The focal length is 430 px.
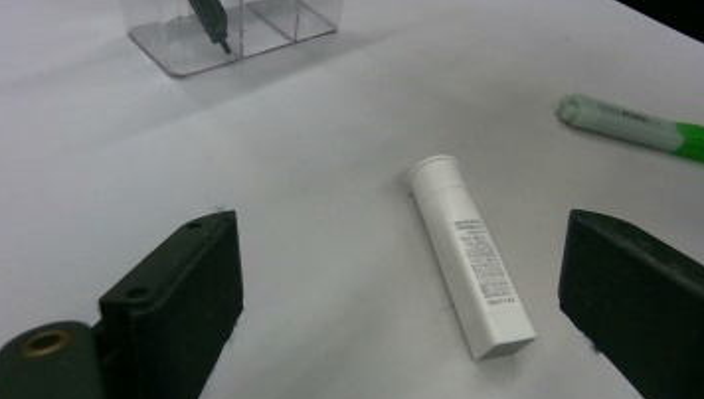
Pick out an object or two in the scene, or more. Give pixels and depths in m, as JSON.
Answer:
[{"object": "green highlighter", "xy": [651, 129], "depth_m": 0.276}, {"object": "white tube", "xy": [467, 257], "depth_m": 0.169}]

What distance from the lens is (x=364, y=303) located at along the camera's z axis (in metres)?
0.17

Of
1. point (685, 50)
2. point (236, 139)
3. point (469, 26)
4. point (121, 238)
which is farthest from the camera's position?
point (685, 50)

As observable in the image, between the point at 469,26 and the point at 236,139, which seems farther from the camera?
the point at 469,26

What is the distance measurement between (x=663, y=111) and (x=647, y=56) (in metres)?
0.10

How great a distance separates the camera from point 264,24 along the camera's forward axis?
25.8cm

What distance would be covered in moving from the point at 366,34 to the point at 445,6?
0.345 feet

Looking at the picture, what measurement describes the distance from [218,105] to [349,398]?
163 millimetres

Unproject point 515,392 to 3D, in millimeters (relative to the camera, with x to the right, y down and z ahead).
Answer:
(62, 73, 158)

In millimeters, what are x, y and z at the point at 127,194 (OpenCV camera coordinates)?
(-95, -2, 186)

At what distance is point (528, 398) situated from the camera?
0.518 feet

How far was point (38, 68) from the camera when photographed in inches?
8.96

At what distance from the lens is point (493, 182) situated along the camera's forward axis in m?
0.23

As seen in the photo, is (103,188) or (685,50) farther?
(685,50)

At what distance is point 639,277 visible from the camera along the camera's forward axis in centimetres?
7.3

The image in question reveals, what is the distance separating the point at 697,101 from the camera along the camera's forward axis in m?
0.35

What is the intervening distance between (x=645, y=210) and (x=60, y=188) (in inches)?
11.75

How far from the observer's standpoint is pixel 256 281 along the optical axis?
0.557ft
